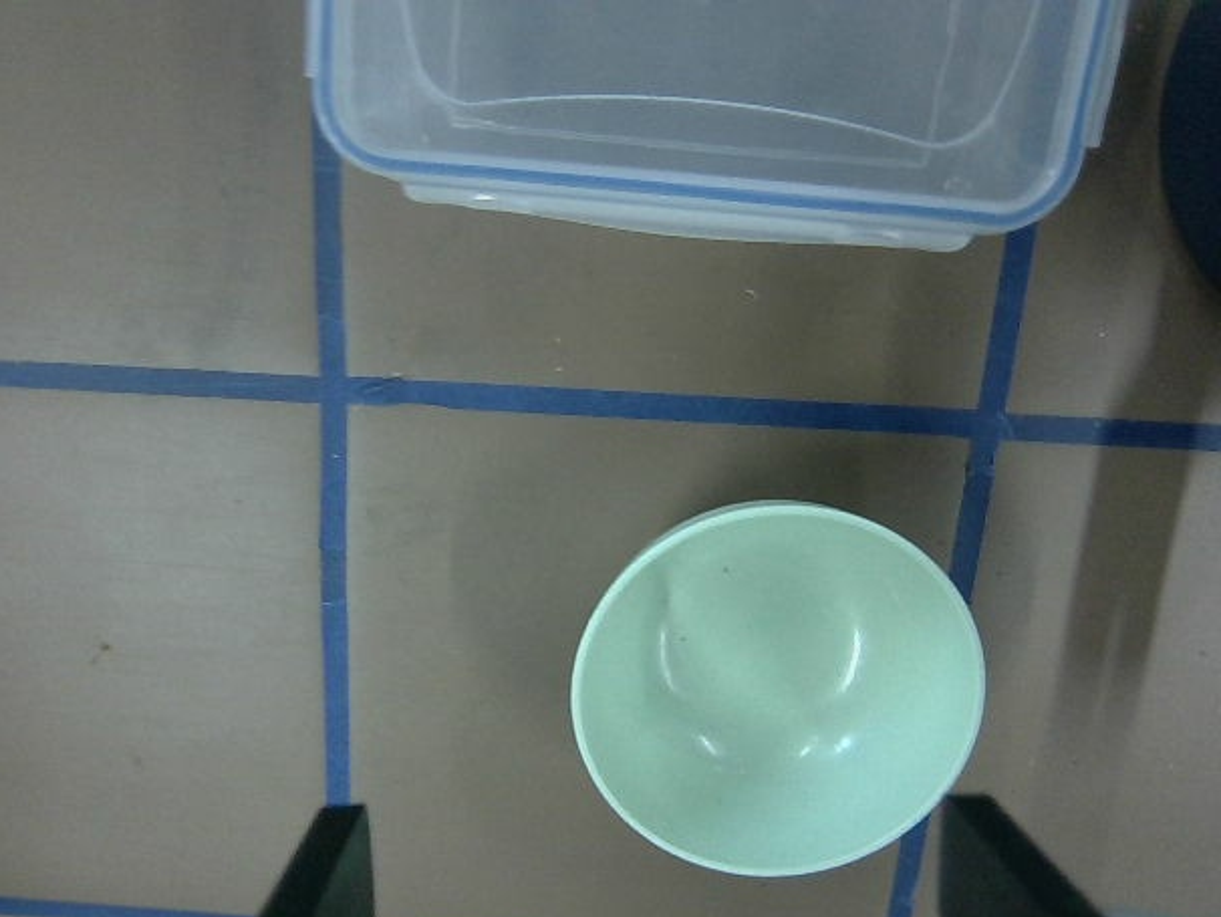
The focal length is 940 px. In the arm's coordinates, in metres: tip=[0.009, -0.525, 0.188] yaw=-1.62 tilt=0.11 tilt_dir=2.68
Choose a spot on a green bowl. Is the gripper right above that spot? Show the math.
Green bowl: at (780, 670)
Going straight down, the gripper lands at: (636, 573)
Offset right in the image ≈ 0.056 m
Offset up in the image ≈ -0.055 m
Image right, in the arm's axes = (cos(yaw), sin(yaw)) = (cos(-1.62), sin(-1.62)) = (-0.049, -0.999)
Image up, in the arm's axes = (-sin(yaw), cos(yaw)) = (0.999, -0.049)
Move = offset right * image right + offset up * image up = 0.056 * (-0.049, -0.999) + (-0.055) * (0.999, -0.049) = (-0.058, -0.053) m
Goal = tip + move = (0.009, -0.525) + (-0.058, -0.053) = (-0.049, -0.578) m
Distance to move = sqrt((-0.058)^2 + (-0.053)^2) = 0.079 m
Lined up (within 0.02 m)? 0.079 >= 0.02, so no
